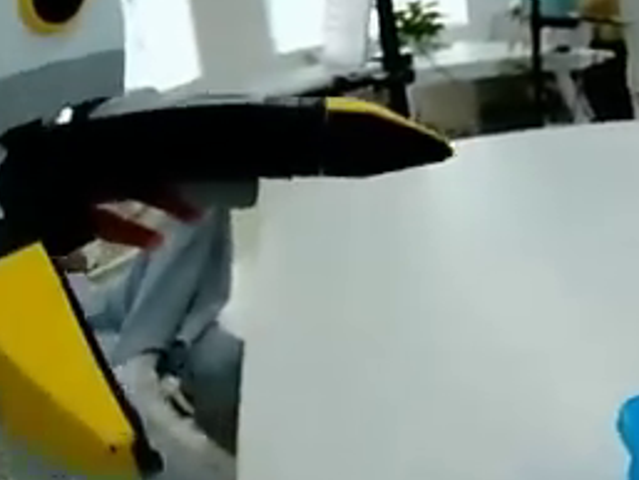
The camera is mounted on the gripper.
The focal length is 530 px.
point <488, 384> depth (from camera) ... 10 in
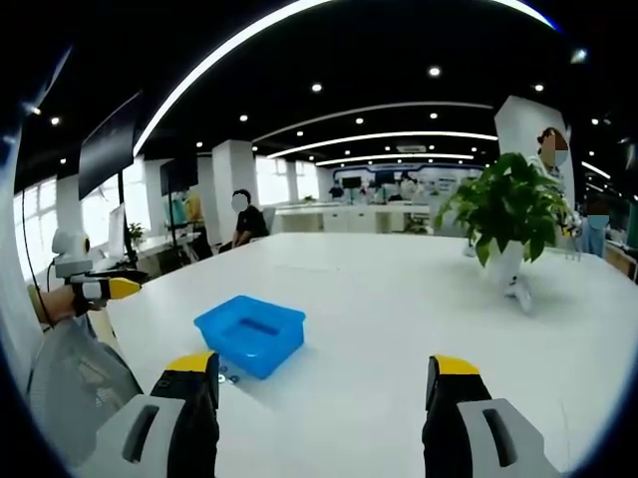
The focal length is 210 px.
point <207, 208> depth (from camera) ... 163 in
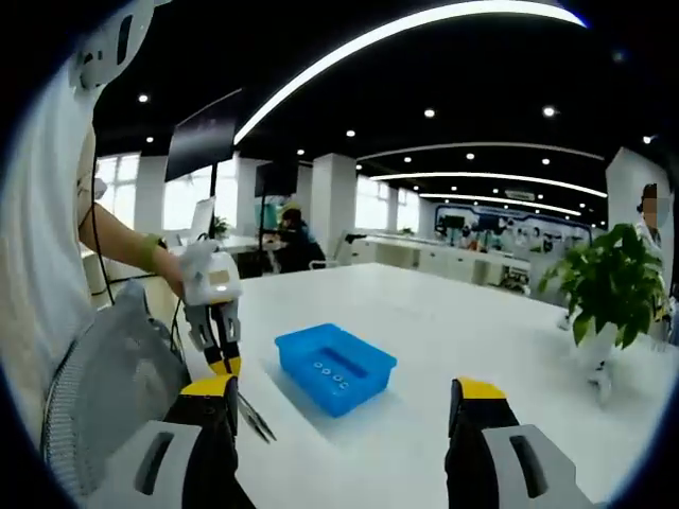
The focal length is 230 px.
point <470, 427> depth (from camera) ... 3 in
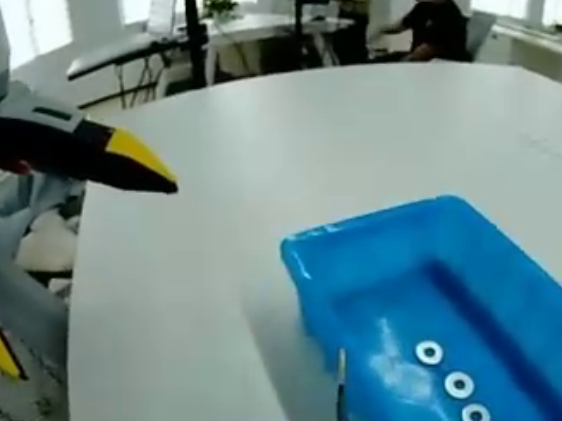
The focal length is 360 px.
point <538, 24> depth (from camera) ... 156 in
